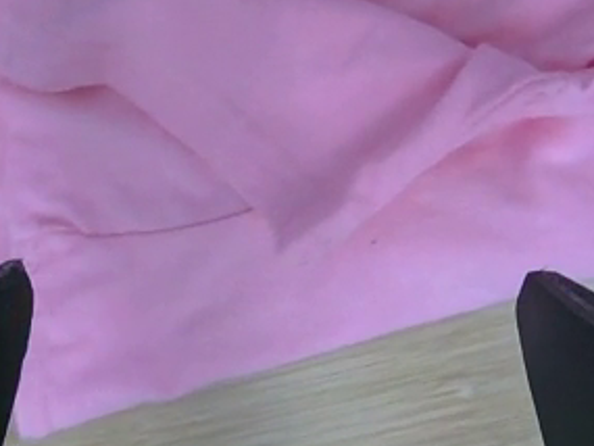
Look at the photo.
[request] In this picture, how far from the camera is the point at (482, 438)? Don't use digits.
[reply] Thirty-one centimetres.
[request] The point at (351, 274): less than 10 centimetres from camera? Yes or no?
[reply] No.
[request] Which one's further back, the point at (73, 38) or the point at (407, 426)?
[reply] The point at (407, 426).
[request] What depth does the camera see the point at (265, 374) at? Don't use digits.
[reply] Thirty-two centimetres.
